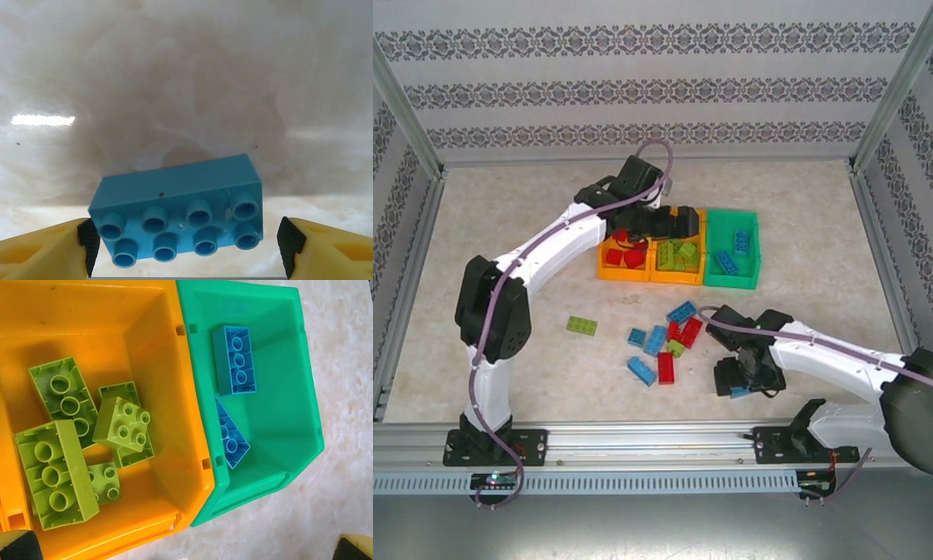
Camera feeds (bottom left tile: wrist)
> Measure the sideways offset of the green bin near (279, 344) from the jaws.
For the fingers to line up with the green bin near (279, 344), the hand should shift 8.4 cm right.
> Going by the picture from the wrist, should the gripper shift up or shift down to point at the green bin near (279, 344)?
In the wrist camera frame, the gripper points at the green bin near (279, 344) by going up.
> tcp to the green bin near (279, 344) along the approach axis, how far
The forward distance from the fingertips along the approach axis to the green bin near (279, 344) is 20.8 cm.
